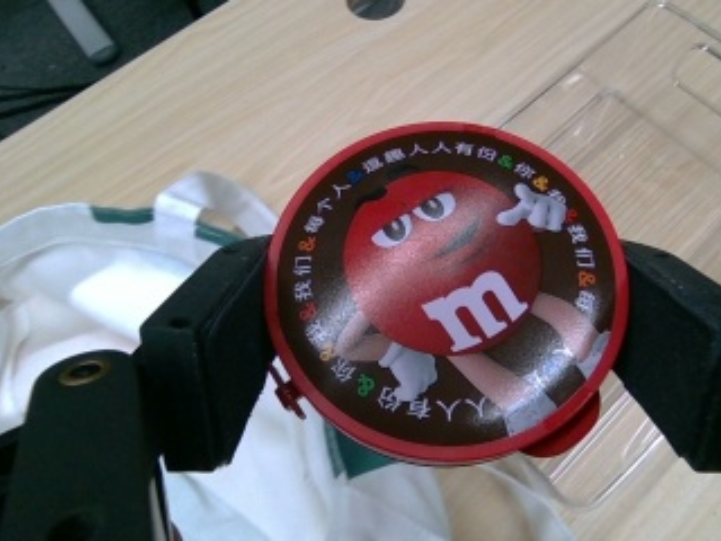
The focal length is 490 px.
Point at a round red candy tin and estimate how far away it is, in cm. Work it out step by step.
Location: (444, 280)
Endpoints: (266, 293), (627, 293)
Apparent span = 627 − 266 = 361 px
True span ≈ 6.6 cm
Depth = focal length × true span / apparent span = 490 × 6.6 / 361 = 9.0 cm
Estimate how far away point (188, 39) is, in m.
0.394
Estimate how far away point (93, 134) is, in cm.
36.4
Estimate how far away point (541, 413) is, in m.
0.081
